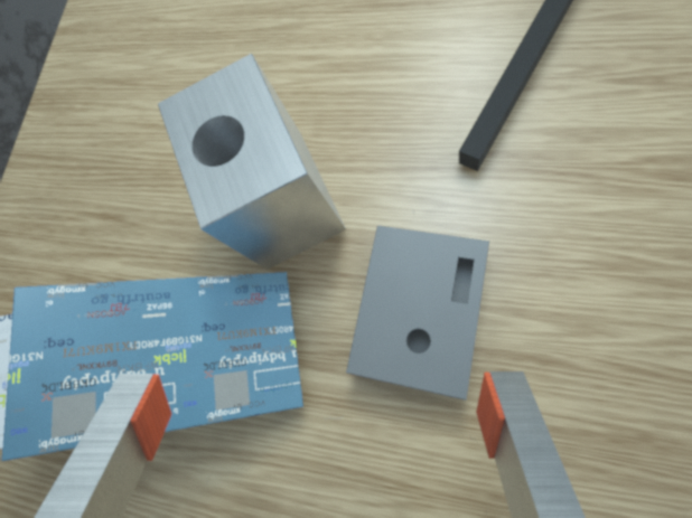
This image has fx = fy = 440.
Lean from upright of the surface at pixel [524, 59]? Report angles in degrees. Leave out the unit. 90
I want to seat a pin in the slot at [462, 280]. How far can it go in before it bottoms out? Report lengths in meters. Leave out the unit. 0.010
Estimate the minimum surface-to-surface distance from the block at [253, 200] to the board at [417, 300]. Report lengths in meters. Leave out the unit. 0.019
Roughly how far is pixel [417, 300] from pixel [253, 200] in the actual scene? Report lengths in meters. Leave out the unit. 0.085
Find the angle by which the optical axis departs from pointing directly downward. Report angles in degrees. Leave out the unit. 20
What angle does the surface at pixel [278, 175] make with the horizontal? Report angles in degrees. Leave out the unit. 0
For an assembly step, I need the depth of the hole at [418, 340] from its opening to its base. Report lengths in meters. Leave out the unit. 0.010
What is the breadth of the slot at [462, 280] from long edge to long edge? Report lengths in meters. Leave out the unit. 0.007
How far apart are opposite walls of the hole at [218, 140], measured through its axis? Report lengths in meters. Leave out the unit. 0.024
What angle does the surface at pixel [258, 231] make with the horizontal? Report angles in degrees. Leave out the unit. 90
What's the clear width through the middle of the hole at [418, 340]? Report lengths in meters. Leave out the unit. 0.011
